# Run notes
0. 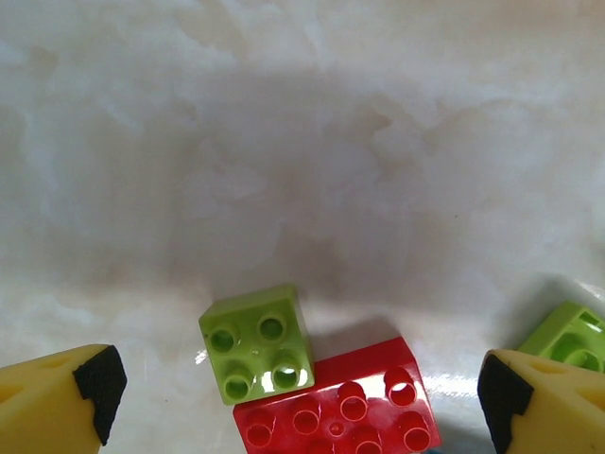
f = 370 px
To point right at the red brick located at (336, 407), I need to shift 1 cm right and 4 cm down.
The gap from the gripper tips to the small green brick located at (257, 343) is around 3 cm.
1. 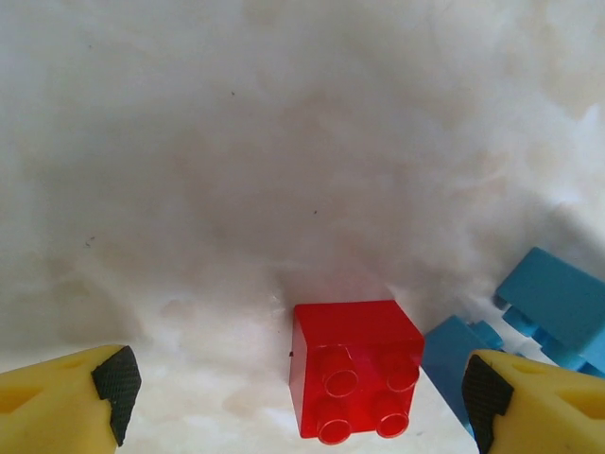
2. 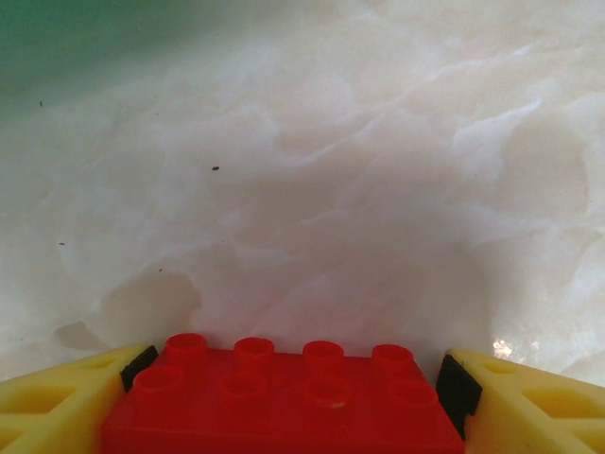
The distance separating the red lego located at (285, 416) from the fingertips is 3 cm.
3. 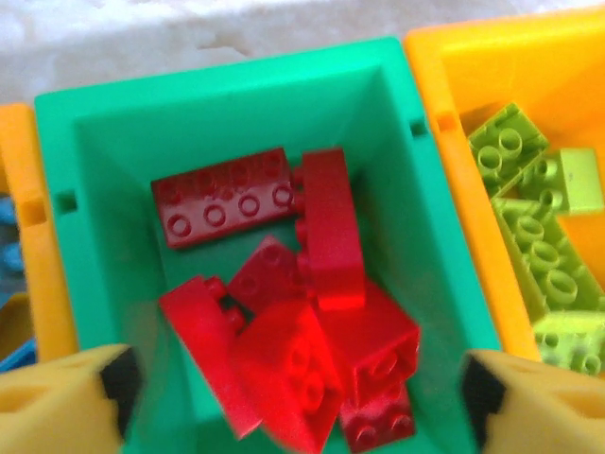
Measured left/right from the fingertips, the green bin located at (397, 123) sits 3 cm right.
